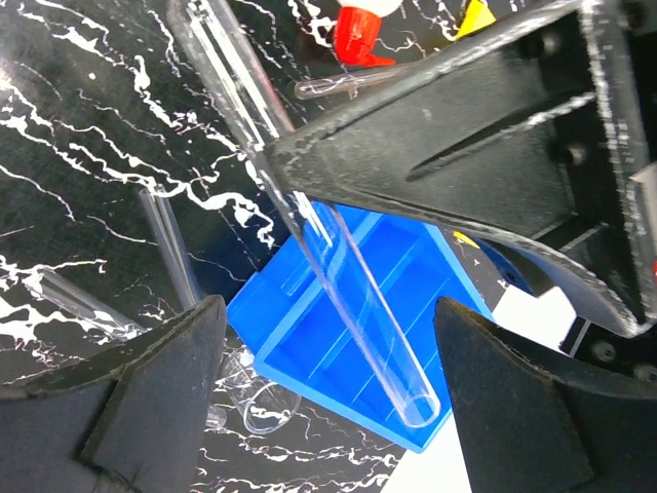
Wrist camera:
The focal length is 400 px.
the test tube seen at <213, 40> distance from viewpoint ... 95 mm.
lateral correction for the bottle seen at <359, 20> ... Right.
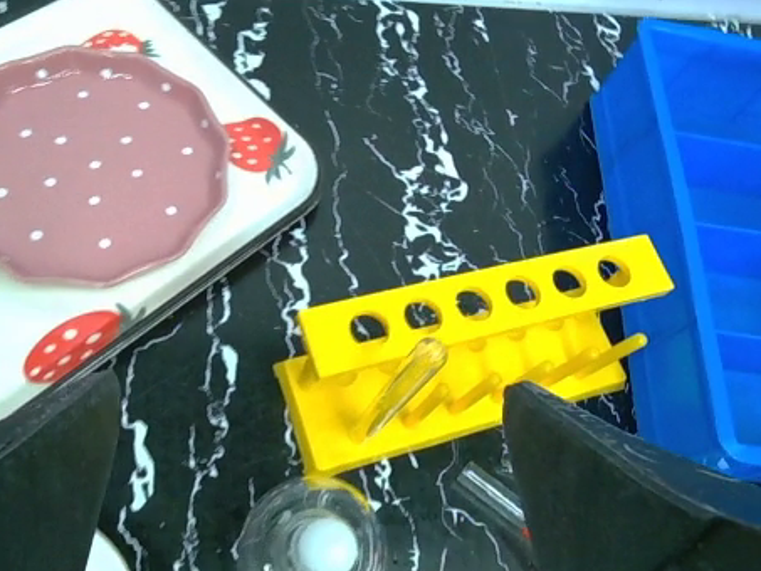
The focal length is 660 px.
the blue bin seen at <726, 410> distance from viewpoint ... 372 mm.
lateral correction for the yellow holed rack seen at <565, 303> ... Right.
